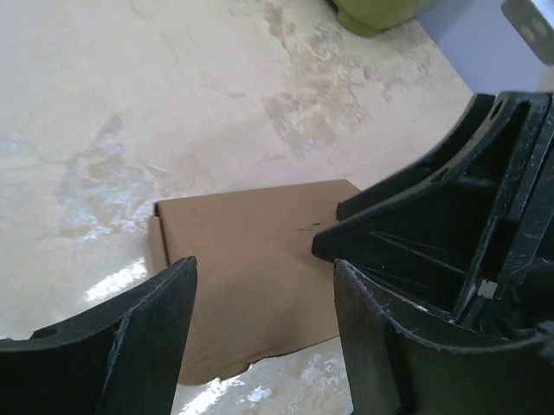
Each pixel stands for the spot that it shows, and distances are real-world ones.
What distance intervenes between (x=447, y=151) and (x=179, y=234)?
177mm

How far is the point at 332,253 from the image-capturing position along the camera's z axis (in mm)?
188

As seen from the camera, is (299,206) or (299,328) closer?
(299,328)

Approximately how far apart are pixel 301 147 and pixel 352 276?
271mm

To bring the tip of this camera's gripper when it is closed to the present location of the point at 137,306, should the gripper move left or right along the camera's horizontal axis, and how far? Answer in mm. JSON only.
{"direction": "left", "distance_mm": 31}

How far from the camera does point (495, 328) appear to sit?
0.39 metres

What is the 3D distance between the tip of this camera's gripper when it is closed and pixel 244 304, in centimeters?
4.9

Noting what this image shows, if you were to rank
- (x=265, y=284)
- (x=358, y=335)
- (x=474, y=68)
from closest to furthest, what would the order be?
(x=358, y=335) → (x=265, y=284) → (x=474, y=68)

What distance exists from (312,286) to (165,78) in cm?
25.7

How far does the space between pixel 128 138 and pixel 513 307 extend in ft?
1.52

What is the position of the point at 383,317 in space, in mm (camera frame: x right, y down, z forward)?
(25, 27, 84)

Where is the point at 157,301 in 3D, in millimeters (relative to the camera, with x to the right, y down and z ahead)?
(-37, 27, 101)

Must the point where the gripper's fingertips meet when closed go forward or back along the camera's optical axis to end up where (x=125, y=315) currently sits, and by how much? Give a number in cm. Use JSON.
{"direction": "back", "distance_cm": 6.4}

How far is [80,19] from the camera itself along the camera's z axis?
0.32 m

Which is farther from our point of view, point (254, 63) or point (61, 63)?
point (254, 63)

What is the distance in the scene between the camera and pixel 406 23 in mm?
555

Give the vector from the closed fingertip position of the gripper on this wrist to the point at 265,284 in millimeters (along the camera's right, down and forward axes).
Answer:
(-2, 18, 47)

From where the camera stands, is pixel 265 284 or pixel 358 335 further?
pixel 265 284

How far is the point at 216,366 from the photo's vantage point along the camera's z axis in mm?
167

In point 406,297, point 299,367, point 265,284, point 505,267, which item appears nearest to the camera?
point 505,267

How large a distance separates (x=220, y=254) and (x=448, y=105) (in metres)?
0.48

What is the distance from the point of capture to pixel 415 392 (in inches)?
2.38

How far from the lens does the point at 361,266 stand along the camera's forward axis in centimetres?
18.3

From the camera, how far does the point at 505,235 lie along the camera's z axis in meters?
0.14

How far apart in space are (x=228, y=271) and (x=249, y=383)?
0.13 metres

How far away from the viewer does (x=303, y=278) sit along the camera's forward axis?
203 mm

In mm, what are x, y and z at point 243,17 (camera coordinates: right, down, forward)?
(-47, -233, 404)
